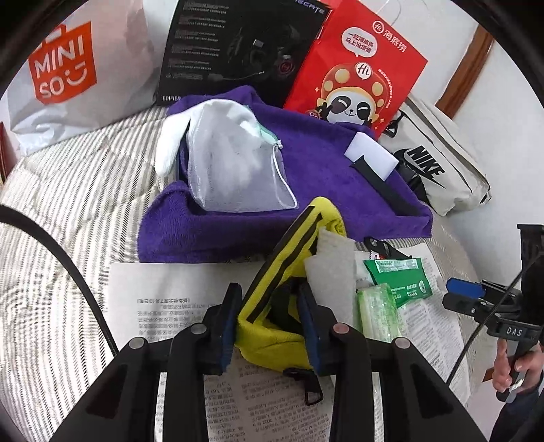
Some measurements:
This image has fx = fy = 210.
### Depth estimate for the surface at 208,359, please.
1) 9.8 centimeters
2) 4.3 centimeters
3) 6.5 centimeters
3

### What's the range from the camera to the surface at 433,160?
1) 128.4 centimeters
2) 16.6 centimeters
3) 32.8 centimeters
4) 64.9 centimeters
3

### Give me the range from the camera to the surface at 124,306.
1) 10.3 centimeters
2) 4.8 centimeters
1

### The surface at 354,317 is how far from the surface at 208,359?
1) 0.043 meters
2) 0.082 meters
2

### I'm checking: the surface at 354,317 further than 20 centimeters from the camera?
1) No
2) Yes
1

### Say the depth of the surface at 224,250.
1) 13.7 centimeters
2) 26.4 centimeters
1

